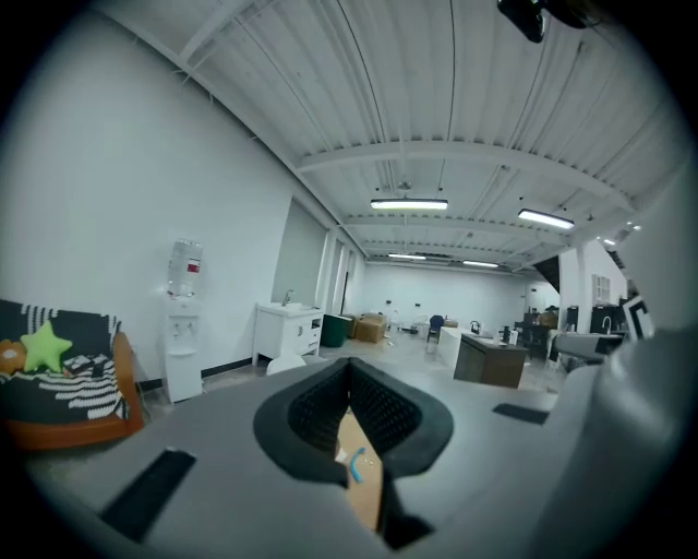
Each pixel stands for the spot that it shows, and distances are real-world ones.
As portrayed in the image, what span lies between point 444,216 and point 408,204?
50.22 inches

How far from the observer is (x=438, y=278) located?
4969 millimetres

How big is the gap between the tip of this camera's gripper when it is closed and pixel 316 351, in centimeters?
271.2

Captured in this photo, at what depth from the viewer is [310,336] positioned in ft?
7.486

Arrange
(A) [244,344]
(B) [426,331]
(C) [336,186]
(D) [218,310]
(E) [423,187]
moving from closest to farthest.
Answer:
(D) [218,310] < (A) [244,344] < (E) [423,187] < (C) [336,186] < (B) [426,331]

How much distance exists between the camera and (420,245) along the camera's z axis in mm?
4694

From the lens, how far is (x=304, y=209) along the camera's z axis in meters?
2.797

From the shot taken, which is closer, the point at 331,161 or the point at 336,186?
the point at 331,161

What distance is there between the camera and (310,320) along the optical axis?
225.2cm

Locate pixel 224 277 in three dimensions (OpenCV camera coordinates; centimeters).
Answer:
(-124.4, -1.2, 144.7)

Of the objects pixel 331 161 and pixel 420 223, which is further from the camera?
pixel 420 223

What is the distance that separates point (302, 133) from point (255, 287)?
1955 mm

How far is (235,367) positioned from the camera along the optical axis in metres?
1.564

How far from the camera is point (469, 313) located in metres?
4.564

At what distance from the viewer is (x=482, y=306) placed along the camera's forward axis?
445.1 cm

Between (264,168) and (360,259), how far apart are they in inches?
154.47

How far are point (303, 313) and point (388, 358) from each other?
1901mm

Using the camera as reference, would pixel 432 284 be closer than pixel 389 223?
No

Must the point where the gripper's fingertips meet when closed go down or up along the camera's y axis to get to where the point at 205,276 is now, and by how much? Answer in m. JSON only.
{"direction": "up", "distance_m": 0.074}

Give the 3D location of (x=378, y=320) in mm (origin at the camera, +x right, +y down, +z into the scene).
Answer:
(848, 1090, 4201)

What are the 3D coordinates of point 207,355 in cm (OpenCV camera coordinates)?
(-139.5, 76.9, 127.1)

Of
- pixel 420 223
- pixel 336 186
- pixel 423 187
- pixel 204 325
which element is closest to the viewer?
pixel 204 325

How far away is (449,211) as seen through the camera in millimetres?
2705

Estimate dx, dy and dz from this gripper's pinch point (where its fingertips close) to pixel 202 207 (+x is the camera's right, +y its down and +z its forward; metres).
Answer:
(-1.311, -0.696, 1.021)

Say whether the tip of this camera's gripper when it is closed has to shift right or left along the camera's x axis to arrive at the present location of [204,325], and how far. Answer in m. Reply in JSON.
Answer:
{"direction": "left", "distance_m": 1.371}

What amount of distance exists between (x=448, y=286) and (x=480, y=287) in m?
1.117

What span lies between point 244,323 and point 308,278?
158.8 cm
